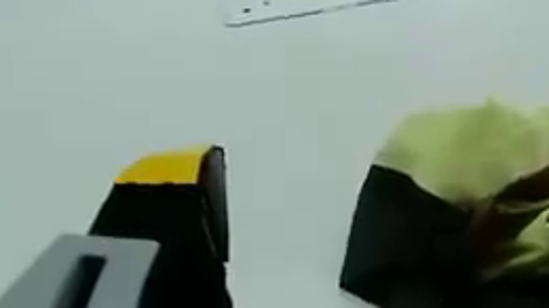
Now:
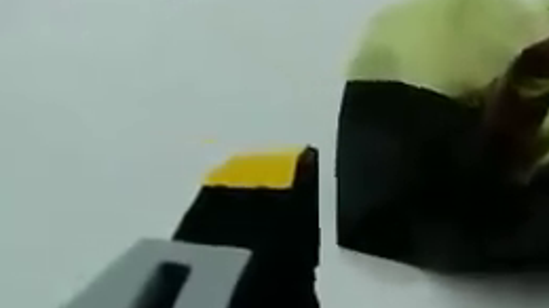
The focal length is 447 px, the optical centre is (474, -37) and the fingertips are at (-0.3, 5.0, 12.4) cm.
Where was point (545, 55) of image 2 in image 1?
[534, 184]
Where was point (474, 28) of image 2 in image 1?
[481, 145]
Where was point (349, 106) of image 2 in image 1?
[371, 184]
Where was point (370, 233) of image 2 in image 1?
[365, 283]
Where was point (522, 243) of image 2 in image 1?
out of view
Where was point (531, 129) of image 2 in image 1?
[506, 239]
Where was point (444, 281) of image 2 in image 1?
out of view
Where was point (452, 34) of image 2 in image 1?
[460, 150]
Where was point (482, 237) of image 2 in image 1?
out of view
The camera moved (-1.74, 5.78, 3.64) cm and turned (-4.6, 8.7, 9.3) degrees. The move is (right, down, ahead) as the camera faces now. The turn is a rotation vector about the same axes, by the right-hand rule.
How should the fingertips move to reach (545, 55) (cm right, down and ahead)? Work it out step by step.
In image 1: (534, 184)
Lens distortion: too large to triangulate
Depth by eye ≈ 20.9 cm
Right of the camera = (x − centre x) × depth / focal length = (545 − 474) × 20.9 / 447 = 3.3 cm
Down from the camera = (y − centre y) × depth / focal length = (55 − (-37)) × 20.9 / 447 = 4.3 cm
Offset = (right, down, depth) − fingertips = (3.3, 4.3, 20.9) − (-0.3, 5.0, 12.4) = (3.6, -0.7, 8.5) cm
Between the fingers? no
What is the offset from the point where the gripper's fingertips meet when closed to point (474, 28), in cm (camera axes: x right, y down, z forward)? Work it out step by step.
In image 1: (481, 145)
Lens distortion: too large to triangulate
Depth by eye ≈ 21.4 cm
Right of the camera = (x − centre x) × depth / focal length = (474 − 474) × 21.4 / 447 = 0.0 cm
Down from the camera = (y − centre y) × depth / focal length = (28 − (-37)) × 21.4 / 447 = 3.1 cm
Offset = (right, down, depth) − fingertips = (0.0, 3.1, 21.4) − (-0.3, 5.0, 12.4) = (0.3, -1.9, 9.0) cm
Between the fingers? no
